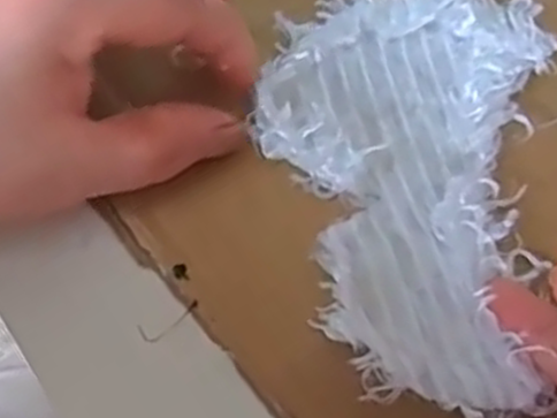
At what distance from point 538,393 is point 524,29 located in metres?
0.112

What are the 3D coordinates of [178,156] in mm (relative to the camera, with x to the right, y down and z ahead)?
(-28, -15, 253)

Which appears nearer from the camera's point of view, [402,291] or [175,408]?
[402,291]

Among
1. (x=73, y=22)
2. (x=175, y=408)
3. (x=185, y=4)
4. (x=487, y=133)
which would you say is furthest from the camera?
(x=175, y=408)

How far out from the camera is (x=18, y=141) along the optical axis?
0.226m

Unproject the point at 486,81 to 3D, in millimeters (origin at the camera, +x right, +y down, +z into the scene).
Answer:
(62, -38, 274)

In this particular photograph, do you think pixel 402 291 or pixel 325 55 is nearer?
pixel 402 291

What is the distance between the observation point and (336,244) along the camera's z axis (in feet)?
0.826

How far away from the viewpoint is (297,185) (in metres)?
0.265

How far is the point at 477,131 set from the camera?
0.268 meters

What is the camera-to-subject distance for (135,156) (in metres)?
0.246

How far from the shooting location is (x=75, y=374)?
1.699 ft

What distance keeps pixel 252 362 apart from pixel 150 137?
0.220 feet

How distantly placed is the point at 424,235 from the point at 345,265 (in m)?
0.025

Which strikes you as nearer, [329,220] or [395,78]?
[329,220]

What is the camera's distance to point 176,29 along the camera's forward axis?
24.3cm

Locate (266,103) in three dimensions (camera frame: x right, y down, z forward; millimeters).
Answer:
(-4, -31, 272)

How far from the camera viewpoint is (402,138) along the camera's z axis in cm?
27.1

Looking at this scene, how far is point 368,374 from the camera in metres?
0.234

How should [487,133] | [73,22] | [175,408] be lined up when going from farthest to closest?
[175,408]
[487,133]
[73,22]

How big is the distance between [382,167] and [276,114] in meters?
0.035

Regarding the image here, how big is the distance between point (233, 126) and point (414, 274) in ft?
0.220

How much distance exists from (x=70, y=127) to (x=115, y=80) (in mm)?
57
